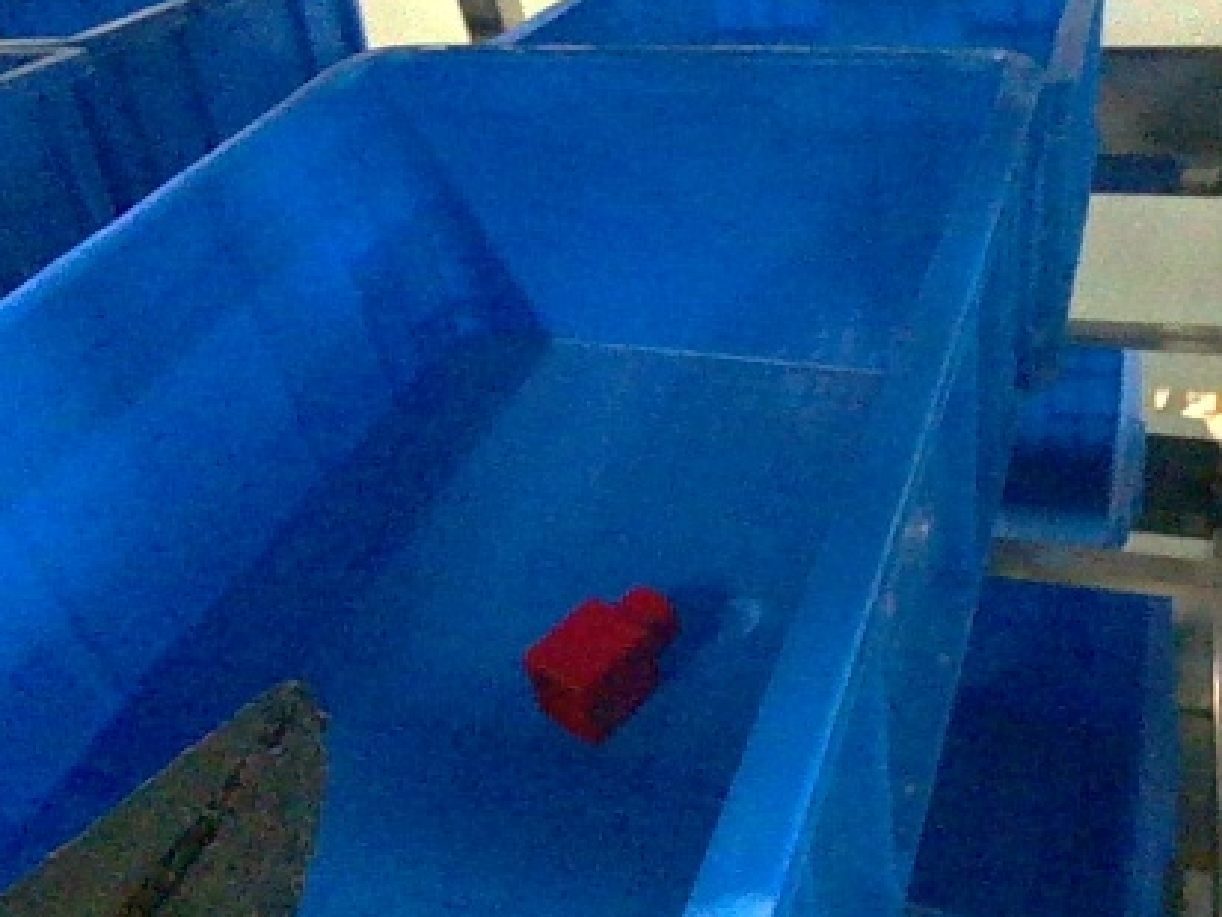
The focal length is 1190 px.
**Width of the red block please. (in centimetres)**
4.2 cm, roughly.

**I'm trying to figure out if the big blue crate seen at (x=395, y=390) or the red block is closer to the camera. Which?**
The red block, it seems.

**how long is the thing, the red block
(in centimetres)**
Maybe 6.2 cm.

